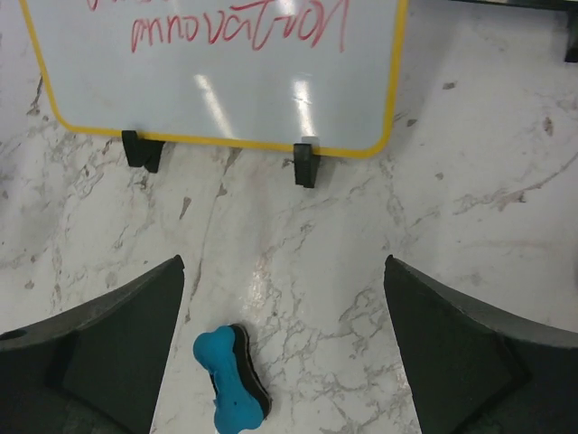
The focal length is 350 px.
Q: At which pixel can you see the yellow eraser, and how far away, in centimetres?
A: I'd need a view that shows the yellow eraser, and this one doesn't.
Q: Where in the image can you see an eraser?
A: (x=233, y=380)
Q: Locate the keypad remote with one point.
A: I'd need a view that shows the keypad remote, and this one doesn't.
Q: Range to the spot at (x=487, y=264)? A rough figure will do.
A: Seen from the camera, the spot at (x=487, y=264) lies at a depth of 24 centimetres.
